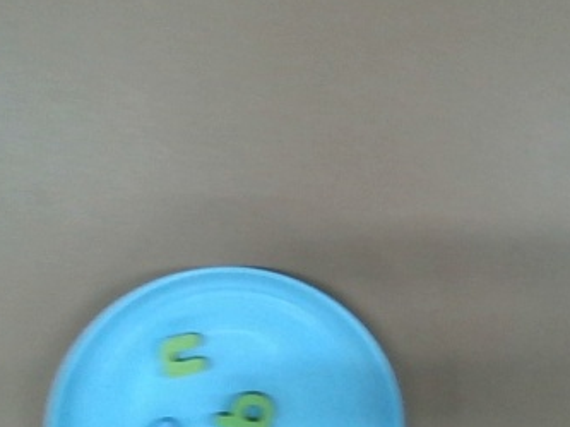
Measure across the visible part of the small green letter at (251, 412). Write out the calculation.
Physical size ~ 2.8 cm
Endpoints: (226, 412), (273, 412)
Size in the image = 273 - 226 = 47 px
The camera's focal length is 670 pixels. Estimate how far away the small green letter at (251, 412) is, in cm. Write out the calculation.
Depth = focal length * physical size / size in the image = 670 * 2.8 / 47 = 39.9 cm
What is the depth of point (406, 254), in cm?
40.4
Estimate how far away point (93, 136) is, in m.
0.37
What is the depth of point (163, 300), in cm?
37.8
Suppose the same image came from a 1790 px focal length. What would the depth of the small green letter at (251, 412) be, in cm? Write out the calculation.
Depth = focal length * physical size / size in the image = 1790 * 2.8 / 47 = 106.6 cm
